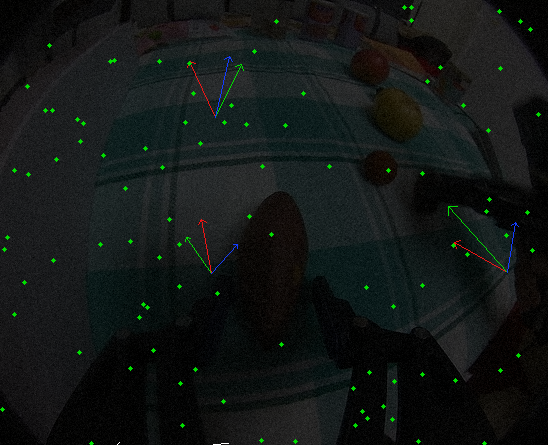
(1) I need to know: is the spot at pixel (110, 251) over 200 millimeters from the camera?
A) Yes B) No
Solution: B
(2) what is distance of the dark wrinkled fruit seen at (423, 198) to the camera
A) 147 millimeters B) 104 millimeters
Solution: A
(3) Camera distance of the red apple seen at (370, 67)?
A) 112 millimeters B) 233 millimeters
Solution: B
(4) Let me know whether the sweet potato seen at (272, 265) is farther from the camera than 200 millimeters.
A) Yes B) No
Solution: B
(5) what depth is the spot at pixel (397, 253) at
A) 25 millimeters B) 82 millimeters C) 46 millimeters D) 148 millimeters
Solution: D
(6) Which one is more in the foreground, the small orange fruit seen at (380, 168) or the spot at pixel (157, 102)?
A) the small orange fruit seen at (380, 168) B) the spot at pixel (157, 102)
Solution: A
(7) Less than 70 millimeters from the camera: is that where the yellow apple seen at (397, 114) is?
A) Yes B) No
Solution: B
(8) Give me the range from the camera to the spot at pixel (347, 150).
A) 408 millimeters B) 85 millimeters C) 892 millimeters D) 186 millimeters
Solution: D
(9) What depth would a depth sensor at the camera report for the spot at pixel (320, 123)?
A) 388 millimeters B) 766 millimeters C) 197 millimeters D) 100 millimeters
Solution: C
